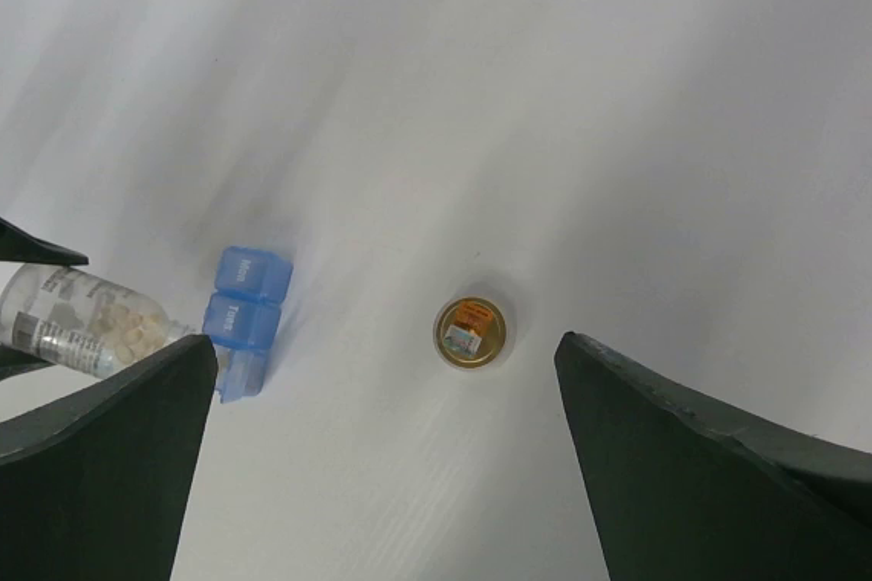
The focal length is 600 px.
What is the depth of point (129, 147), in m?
0.455
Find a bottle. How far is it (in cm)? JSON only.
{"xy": [81, 321], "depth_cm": 30.6}
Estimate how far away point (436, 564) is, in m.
0.291
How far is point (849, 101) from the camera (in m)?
0.261
